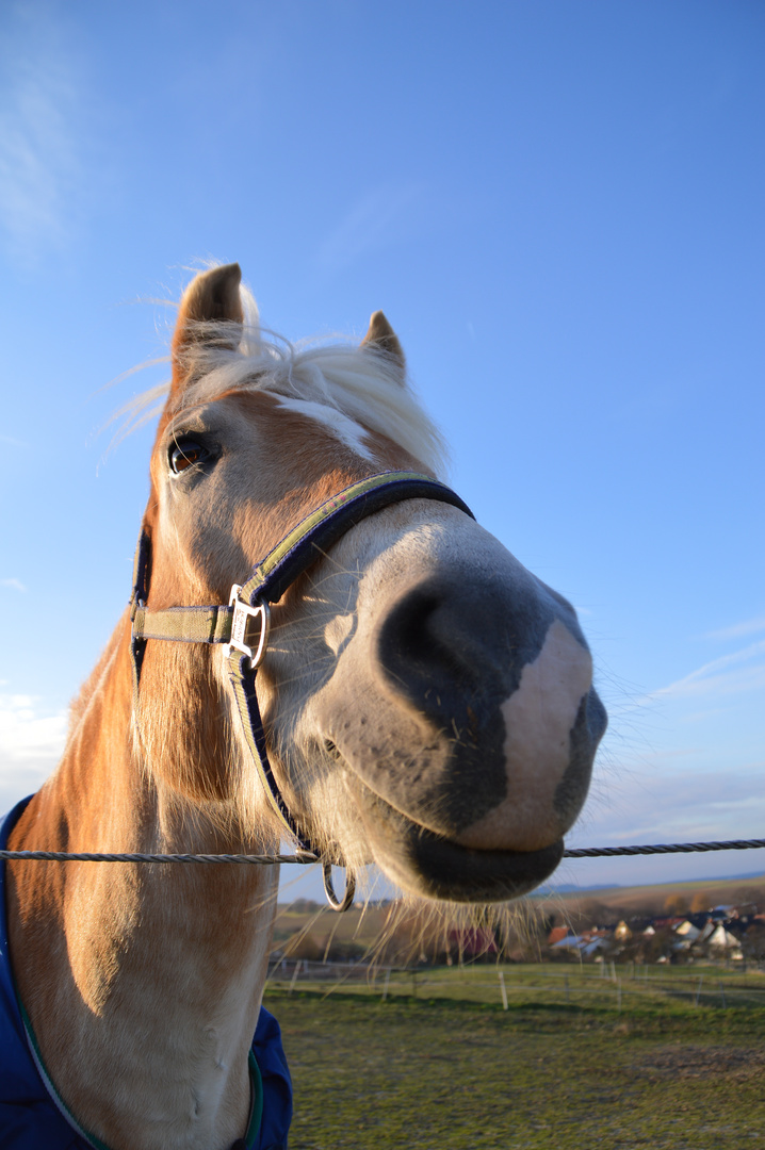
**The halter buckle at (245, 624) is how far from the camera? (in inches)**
20.2 in.

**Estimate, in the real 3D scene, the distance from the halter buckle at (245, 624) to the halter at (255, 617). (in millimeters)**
10 mm.

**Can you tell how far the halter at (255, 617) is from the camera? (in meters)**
0.509 m.

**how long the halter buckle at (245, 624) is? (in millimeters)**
59 mm.

